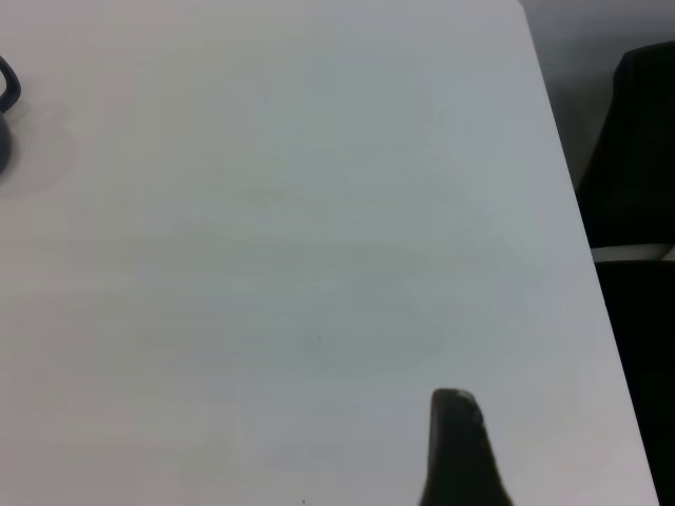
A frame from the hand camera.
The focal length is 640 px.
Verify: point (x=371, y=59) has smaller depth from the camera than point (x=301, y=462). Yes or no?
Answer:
No.
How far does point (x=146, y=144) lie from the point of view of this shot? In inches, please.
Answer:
Approximately 23.0 inches.
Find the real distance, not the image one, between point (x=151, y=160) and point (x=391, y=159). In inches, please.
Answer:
Approximately 8.6 inches.
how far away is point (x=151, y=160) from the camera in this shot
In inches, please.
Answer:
Approximately 22.6 inches.
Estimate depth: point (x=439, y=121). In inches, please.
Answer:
Approximately 24.4 inches.
